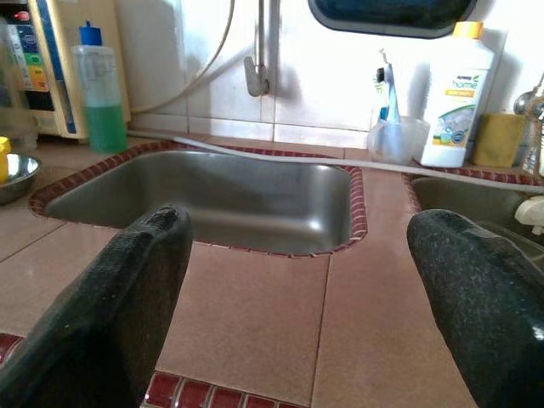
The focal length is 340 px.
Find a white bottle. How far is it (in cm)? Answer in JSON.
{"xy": [460, 71], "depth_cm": 51.2}
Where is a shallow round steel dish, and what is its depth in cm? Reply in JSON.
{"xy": [23, 167], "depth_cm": 43.9}
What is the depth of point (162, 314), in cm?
7.8
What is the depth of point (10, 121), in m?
0.561
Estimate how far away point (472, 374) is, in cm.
7.2
